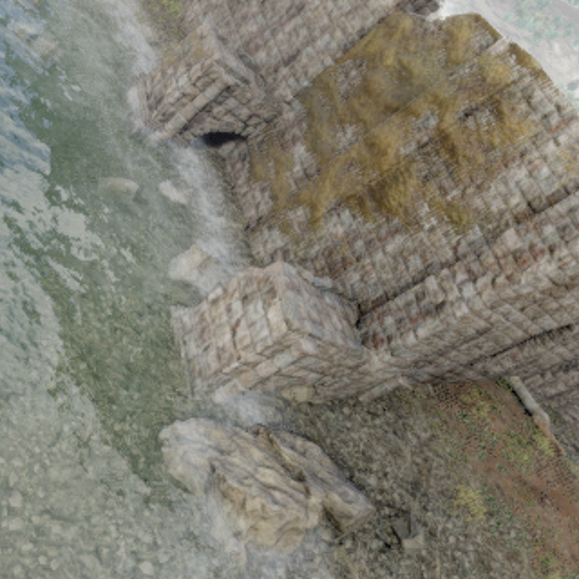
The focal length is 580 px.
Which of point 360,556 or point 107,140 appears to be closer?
point 360,556

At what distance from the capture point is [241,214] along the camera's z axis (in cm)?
1908

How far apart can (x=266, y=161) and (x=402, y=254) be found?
6.29 metres

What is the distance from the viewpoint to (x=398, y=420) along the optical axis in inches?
668

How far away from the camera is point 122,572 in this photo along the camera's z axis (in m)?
10.1

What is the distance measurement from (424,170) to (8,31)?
13.0 m

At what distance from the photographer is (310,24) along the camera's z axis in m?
19.6

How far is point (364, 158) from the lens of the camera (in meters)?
16.4

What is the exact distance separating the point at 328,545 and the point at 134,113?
14.0 m

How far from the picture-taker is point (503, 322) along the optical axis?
1566 centimetres

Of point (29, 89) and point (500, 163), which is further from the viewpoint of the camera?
point (29, 89)

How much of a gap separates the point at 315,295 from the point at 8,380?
22.6 ft

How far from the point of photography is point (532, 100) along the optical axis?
1420cm

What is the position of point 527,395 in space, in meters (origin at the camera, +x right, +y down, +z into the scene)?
(8.09, 3.48, 20.14)

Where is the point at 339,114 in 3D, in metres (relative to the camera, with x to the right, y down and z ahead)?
(1.57, -5.50, 17.62)

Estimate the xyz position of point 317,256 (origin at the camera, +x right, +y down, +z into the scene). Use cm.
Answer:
(83, -105, 1694)

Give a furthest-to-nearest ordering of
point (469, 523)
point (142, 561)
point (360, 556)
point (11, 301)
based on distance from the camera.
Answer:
point (469, 523) → point (360, 556) → point (11, 301) → point (142, 561)

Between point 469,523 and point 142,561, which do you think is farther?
point 469,523

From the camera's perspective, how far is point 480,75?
14.8 metres

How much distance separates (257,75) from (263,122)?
1.83 m

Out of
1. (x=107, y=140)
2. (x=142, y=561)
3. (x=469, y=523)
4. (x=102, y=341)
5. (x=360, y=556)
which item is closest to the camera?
(x=142, y=561)

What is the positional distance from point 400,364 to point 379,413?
2210 millimetres

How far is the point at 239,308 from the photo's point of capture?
13.3 meters
